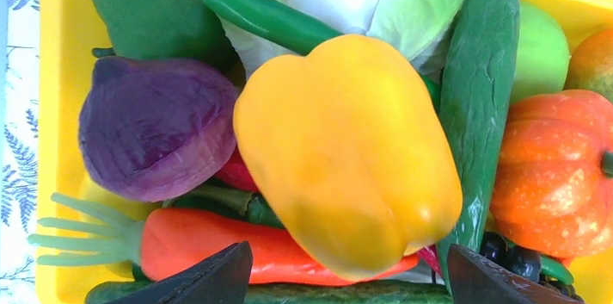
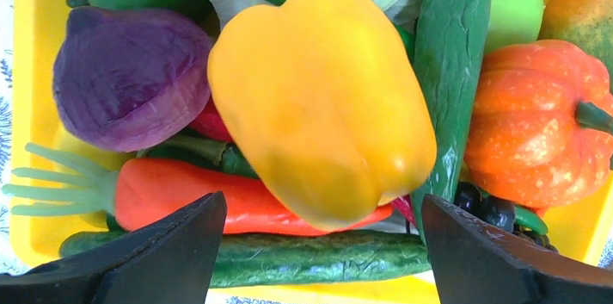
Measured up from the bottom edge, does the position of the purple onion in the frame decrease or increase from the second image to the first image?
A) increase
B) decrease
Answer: B)
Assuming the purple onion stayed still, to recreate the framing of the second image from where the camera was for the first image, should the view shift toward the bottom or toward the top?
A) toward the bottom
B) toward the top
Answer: A)
